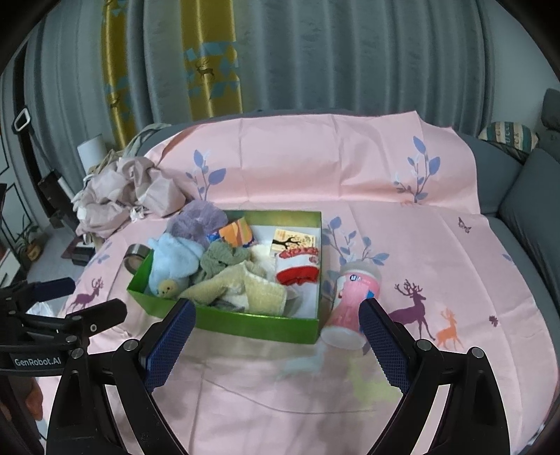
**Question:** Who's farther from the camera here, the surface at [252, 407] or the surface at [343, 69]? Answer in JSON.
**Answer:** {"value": "surface at [343, 69]"}

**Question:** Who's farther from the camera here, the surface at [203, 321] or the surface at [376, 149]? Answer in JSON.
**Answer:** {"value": "surface at [376, 149]"}

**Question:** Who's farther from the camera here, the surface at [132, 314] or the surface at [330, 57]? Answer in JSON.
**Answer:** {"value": "surface at [330, 57]"}

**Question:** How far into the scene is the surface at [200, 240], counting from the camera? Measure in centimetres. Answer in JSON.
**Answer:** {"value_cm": 34.6}

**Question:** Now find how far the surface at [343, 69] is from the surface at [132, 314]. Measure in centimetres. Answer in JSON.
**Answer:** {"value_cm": 107.7}

